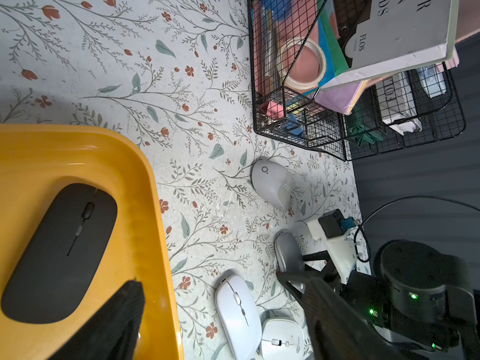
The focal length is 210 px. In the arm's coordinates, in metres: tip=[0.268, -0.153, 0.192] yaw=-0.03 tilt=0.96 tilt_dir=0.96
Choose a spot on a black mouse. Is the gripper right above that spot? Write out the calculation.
Black mouse: at (54, 273)
Where the gripper would land: (119, 259)
Error right in the image ≈ -0.055 m
Error up in the image ≈ -0.005 m
Image right, in the arm's axes = (cos(yaw), sin(yaw)) = (cos(-0.03), sin(-0.03)) = (1.000, -0.030)
Image up, in the arm's axes = (-sin(yaw), cos(yaw)) = (0.030, 1.000)
Move = error right × image right + error up × image up = -0.055 × (1.000, -0.030) + (-0.005) × (0.030, 1.000) = (-0.055, -0.003) m
Target = tip + move = (0.268, -0.153) + (-0.055, -0.003) = (0.213, -0.156) m
Distance to move = √((-0.055)² + (-0.003)²) = 0.055 m
Lined up (within 0.02 m)? 0.055 ≥ 0.02, so no
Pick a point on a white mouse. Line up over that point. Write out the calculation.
White mouse: at (270, 177)
Where the gripper would land: (119, 259)
Error right in the image ≈ 0.226 m
Error up in the image ≈ 0.113 m
Image right, in the arm's axes = (cos(yaw), sin(yaw)) = (cos(-0.03), sin(-0.03)) = (1.000, -0.030)
Image up, in the arm's axes = (-sin(yaw), cos(yaw)) = (0.030, 1.000)
Move = error right × image right + error up × image up = 0.226 × (1.000, -0.030) + 0.113 × (0.030, 1.000) = (0.229, 0.106) m
Target = tip + move = (0.268, -0.153) + (0.229, 0.106) = (0.497, -0.047) m
Distance to move = √(0.229² + 0.106²) = 0.252 m
Lined up to begin with (within 0.02 m)? 0.252 ≥ 0.02, so no
